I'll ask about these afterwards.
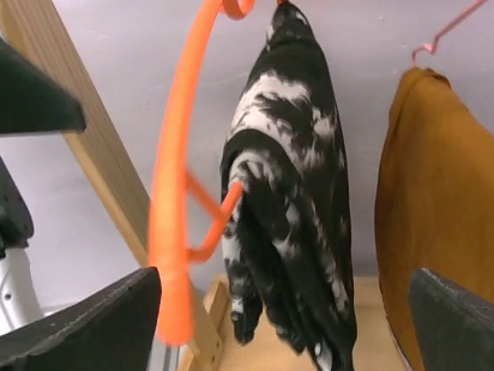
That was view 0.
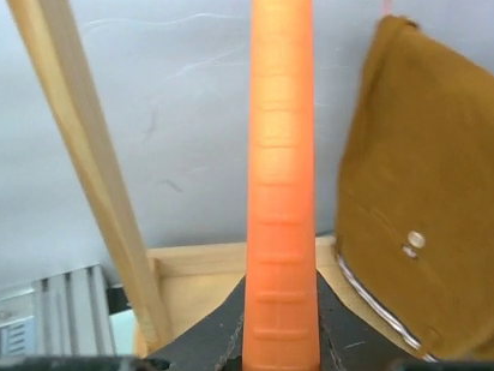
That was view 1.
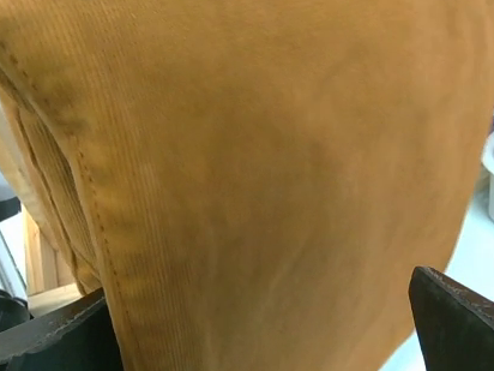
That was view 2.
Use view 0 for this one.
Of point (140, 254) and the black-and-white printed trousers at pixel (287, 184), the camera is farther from point (140, 254).
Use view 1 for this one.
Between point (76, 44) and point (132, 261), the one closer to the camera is point (76, 44).
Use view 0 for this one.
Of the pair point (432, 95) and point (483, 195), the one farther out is point (432, 95).
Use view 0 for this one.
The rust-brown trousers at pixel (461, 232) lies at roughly 326mm from the camera.
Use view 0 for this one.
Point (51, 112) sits 214mm from the camera.
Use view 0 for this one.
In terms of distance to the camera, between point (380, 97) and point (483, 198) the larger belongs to point (380, 97).
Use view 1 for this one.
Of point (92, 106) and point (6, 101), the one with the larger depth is point (6, 101).
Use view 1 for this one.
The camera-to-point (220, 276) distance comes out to 646mm.
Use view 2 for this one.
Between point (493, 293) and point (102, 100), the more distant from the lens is point (493, 293).
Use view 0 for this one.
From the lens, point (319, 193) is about 337mm away.
